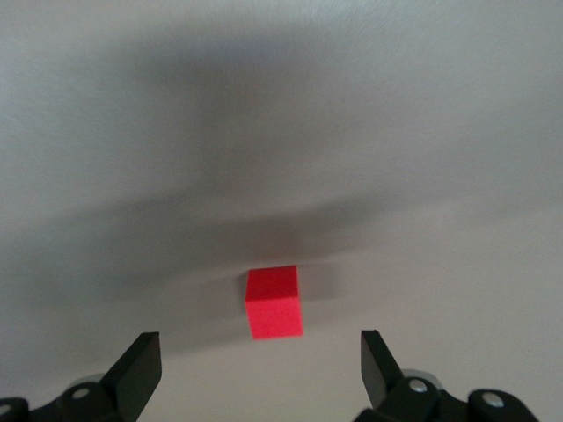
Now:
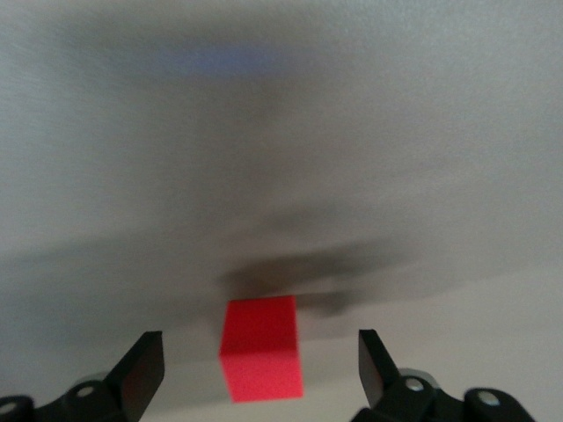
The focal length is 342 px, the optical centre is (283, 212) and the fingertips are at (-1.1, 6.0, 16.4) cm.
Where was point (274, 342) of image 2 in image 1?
[282, 292]
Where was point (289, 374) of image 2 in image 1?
[293, 314]
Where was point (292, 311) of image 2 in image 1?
[295, 273]
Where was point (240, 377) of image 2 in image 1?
[259, 319]
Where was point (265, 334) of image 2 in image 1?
[276, 288]
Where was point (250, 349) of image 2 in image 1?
[265, 297]
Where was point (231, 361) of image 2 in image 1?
[252, 306]
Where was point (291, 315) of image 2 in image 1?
[294, 275]
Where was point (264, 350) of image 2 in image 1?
[275, 297]
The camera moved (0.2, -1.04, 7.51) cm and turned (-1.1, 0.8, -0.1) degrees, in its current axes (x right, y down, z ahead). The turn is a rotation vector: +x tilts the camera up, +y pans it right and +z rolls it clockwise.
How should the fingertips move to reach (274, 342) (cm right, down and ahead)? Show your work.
Same point in image 1: (282, 292)
Lens distortion: small
With the camera's turn undone = (282, 292) rotated by (1.1, -0.8, 0.1) degrees = (277, 285)
Shift in y = 285 - 342 = -57 px
Pixels from centre = 285 - 212 = 73 px
Depth = (focal length * move down - pixels from centre * move ahead) / shift = (342 * (-1.04) - 73 * 7.51) / (-57) = (-355.68 - 548.23) / (-57) = -903.91 / (-57) = 15.9 cm
Right of the camera = (x - centre x) * depth / focal length = (274 - 283) * 15.9 / 342 = -0.4 cm
Down from the camera = (y - centre y) * depth / focal length = (342 - 212) * 15.9 / 342 = 6.0 cm
From the fingertips = (right, down, depth) - fingertips = (-0.4, 6.0, 15.9) - (-1.1, 6.0, 16.4) = (0.7, 0.0, -0.5) cm
Between the fingers? yes
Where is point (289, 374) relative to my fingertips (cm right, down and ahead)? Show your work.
Same point in image 1: (293, 314)
Lens distortion: small
With the camera's turn undone = (293, 314) rotated by (1.1, -0.8, 0.1) degrees = (288, 307)
Shift in y = 307 - 374 = -67 px
Pixels from centre = 307 - 212 = 95 px
Depth = (focal length * move down - pixels from centre * move ahead) / shift = (342 * (-1.04) - 95 * 7.51) / (-67) = (-355.68 - 713.45) / (-67) = -1069.13 / (-67) = 16.0 cm
Right of the camera = (x - centre x) * depth / focal length = (289 - 283) * 16.0 / 342 = 0.3 cm
Down from the camera = (y - centre y) * depth / focal length = (374 - 212) * 16.0 / 342 = 7.6 cm
From the fingertips = (right, down, depth) - fingertips = (0.3, 7.6, 16.0) - (-1.1, 6.0, 16.4) = (1.4, 1.6, -0.4) cm
Between the fingers? maybe
